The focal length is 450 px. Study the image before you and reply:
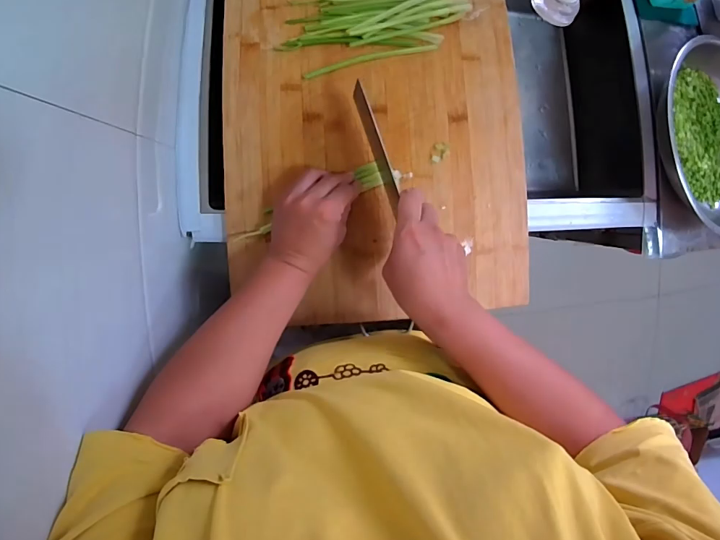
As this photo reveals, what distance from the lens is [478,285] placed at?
526 millimetres

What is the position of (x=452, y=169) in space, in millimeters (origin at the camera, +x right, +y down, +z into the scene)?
(108, -116, 501)

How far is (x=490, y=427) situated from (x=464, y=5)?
464mm

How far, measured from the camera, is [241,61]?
46.6 cm

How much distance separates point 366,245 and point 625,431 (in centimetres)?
33.7

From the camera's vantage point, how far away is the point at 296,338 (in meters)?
0.61

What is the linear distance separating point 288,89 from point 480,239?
0.28 m

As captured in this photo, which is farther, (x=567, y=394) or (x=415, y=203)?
(x=415, y=203)

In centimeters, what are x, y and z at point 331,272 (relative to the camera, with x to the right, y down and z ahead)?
(-3.2, 0.3, 50.9)

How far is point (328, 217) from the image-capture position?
41.3 cm

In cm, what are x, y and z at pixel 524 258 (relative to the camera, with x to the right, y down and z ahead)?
(20.3, -1.1, 52.4)

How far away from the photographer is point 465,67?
19.07 inches

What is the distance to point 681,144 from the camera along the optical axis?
0.52m

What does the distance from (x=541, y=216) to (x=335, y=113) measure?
299 millimetres

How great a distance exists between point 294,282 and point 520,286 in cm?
28.3

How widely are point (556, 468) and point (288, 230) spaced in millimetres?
320

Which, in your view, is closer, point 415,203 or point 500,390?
point 500,390

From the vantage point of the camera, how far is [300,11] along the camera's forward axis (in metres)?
0.46

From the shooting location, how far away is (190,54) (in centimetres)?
47.2

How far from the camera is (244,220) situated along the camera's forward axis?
19.49 inches
